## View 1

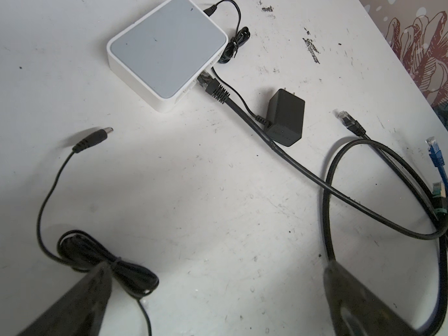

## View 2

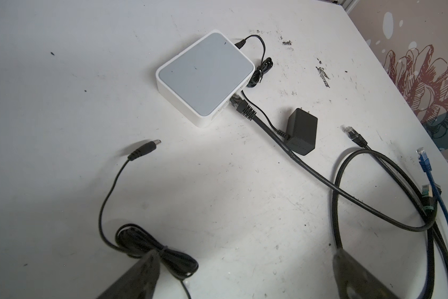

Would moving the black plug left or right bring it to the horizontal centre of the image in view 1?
right
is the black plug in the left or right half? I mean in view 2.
left
